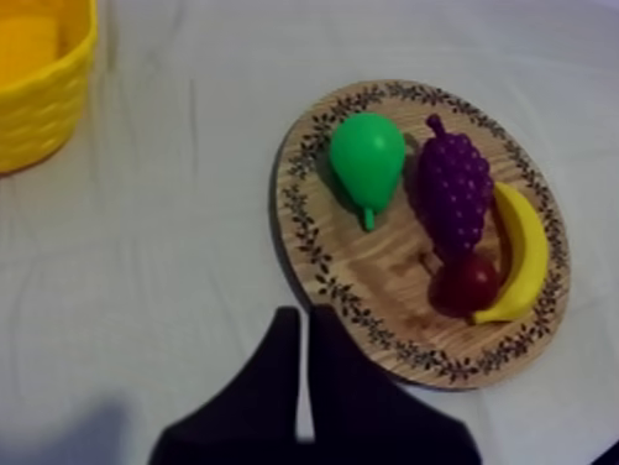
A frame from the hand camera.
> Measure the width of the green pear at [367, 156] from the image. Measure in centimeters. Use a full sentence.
To grasp the green pear at [367, 156], the gripper must open about 6.5 cm.
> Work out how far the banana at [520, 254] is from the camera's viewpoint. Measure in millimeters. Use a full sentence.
The distance from the camera to the banana at [520, 254] is 428 mm.
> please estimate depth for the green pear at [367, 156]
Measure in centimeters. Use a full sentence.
The estimated depth of the green pear at [367, 156] from the camera is 40.1 cm.
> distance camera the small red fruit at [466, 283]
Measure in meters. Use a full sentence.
The small red fruit at [466, 283] sits 0.390 m from the camera.
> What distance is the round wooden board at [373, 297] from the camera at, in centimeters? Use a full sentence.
From where the picture was taken, the round wooden board at [373, 297] is about 40.5 cm away.
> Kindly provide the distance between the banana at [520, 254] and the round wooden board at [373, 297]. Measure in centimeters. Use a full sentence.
The banana at [520, 254] and the round wooden board at [373, 297] are 15.7 cm apart.
